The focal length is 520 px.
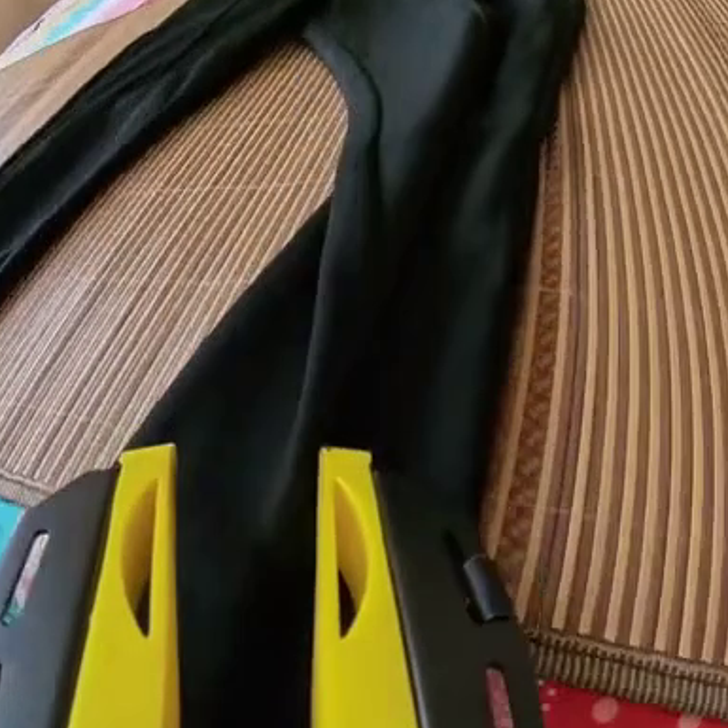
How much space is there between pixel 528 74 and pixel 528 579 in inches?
11.89

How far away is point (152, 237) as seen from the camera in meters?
0.31

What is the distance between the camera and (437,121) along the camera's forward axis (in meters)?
0.28

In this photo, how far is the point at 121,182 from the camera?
367mm

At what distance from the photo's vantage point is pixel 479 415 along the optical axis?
0.617ft

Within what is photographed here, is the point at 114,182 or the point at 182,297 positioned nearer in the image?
the point at 182,297

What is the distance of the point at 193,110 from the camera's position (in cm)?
41.4

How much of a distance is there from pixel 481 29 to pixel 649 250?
7.79 inches

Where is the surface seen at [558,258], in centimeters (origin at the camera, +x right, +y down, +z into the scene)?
(8.9, -4.9, 23.9)

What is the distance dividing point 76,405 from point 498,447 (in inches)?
7.95

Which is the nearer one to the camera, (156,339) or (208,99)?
(156,339)

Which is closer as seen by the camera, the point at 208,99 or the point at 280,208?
the point at 280,208

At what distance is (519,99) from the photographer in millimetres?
302

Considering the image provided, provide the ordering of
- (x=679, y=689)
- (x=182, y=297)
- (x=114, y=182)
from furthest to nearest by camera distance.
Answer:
(x=114, y=182), (x=182, y=297), (x=679, y=689)

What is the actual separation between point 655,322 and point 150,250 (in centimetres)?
27.2

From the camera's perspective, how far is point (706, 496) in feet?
0.54

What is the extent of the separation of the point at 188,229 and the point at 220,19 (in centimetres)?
38.0

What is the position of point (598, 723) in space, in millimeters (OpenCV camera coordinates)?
(78, 102, 131)

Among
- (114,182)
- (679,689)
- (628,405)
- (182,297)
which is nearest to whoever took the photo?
(679,689)

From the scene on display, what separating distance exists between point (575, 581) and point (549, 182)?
20.1 cm

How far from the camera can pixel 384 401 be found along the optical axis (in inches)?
7.79

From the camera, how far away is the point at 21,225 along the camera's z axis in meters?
0.37

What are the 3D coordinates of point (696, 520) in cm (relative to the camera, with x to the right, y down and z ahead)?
(11.5, 4.6, 15.9)
